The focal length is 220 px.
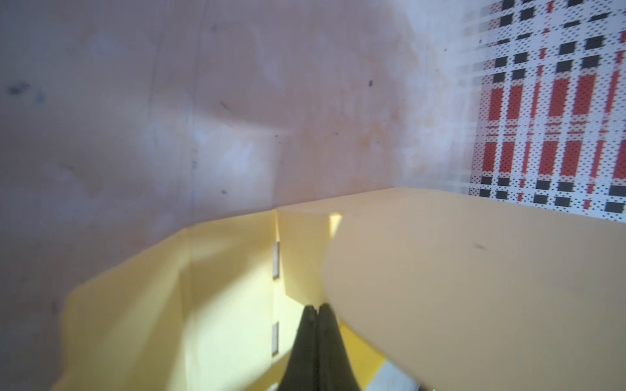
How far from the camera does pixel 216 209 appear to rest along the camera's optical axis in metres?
0.095

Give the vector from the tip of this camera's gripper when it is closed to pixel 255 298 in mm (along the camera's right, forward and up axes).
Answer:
(-31, 20, 0)

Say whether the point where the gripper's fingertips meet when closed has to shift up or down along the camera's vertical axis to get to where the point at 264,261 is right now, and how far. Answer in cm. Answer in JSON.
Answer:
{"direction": "up", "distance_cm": 1.7}

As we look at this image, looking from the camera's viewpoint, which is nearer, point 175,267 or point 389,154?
point 175,267

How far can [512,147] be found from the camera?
1.688 ft

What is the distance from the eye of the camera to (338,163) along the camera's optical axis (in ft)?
0.501

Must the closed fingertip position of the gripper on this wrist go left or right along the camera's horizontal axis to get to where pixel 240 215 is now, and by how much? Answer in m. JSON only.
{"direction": "left", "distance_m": 0.036}

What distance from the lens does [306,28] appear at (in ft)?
0.389

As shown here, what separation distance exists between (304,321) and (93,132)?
0.089 meters

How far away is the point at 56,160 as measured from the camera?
61 mm

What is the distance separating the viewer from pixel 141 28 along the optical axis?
71 mm

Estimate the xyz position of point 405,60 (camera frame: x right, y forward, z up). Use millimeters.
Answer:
(82, 206, 116)

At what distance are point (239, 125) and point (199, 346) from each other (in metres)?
0.093

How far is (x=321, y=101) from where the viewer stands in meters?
0.133

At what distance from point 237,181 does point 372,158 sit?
0.389ft

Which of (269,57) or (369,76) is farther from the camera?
(369,76)

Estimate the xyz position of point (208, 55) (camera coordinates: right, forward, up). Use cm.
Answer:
(-4.3, 8.5, 5.0)

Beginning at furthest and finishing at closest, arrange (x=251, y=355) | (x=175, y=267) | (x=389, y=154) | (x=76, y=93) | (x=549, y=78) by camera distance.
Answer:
(x=549, y=78) > (x=389, y=154) > (x=251, y=355) > (x=175, y=267) > (x=76, y=93)

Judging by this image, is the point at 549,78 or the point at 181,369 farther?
the point at 549,78

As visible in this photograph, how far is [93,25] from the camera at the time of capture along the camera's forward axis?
0.063 meters

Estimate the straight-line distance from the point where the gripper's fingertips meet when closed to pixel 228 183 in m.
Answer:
0.067

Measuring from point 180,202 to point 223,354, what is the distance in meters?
0.072

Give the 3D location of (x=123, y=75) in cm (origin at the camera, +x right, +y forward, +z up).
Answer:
(-6.1, 6.9, 3.4)

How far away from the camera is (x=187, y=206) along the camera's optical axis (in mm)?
87

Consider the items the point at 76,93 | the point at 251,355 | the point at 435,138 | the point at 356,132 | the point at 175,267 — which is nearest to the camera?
the point at 76,93

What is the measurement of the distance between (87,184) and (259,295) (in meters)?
0.083

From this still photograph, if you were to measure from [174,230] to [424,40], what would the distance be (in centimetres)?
27.6
